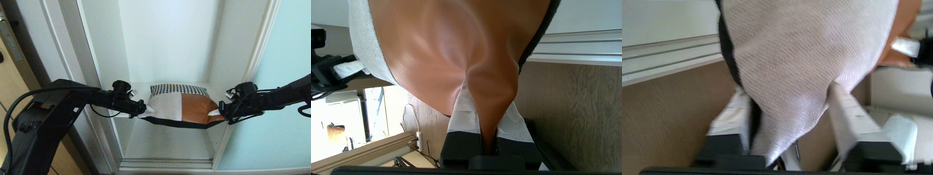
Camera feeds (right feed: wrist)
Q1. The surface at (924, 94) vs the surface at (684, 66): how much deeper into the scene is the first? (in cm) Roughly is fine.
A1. Approximately 121 centimetres.

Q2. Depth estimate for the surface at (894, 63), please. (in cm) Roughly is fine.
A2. Approximately 33 centimetres.

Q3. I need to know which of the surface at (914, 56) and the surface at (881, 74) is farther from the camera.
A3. The surface at (881, 74).

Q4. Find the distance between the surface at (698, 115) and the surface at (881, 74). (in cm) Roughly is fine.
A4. Approximately 218 centimetres.

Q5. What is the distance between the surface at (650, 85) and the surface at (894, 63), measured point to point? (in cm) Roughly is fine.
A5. Approximately 71 centimetres.

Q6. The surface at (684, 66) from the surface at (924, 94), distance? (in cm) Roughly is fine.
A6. Approximately 232 centimetres.

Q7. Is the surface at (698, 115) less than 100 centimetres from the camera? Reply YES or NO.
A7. YES.

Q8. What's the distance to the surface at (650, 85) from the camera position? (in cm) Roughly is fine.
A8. Approximately 54 centimetres.

